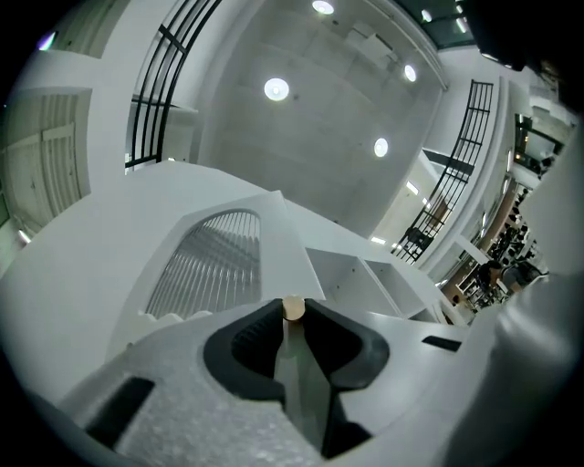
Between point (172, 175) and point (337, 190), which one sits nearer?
point (172, 175)

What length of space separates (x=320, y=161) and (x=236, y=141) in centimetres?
261.3

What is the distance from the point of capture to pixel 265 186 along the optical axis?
14.429 feet

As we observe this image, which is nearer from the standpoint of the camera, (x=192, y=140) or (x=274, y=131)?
(x=192, y=140)

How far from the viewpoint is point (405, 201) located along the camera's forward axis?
4.728m

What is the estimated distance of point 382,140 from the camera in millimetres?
3285

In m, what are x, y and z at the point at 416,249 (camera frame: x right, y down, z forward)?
(3.877, 0.508, 3.444)

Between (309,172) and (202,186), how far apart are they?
3743 millimetres

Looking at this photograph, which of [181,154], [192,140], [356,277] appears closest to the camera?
[356,277]

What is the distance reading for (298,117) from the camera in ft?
10.557

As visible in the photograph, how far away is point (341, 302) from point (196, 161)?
379.9 centimetres

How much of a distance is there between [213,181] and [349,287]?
1.651m

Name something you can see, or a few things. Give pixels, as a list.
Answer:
- small round knob (292, 308)

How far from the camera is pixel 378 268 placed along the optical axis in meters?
0.671

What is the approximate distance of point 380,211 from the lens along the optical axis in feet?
15.566

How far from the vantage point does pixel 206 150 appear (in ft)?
9.454

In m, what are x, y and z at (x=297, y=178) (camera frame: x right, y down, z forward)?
(0.150, -1.810, 4.347)

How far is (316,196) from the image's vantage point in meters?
4.740
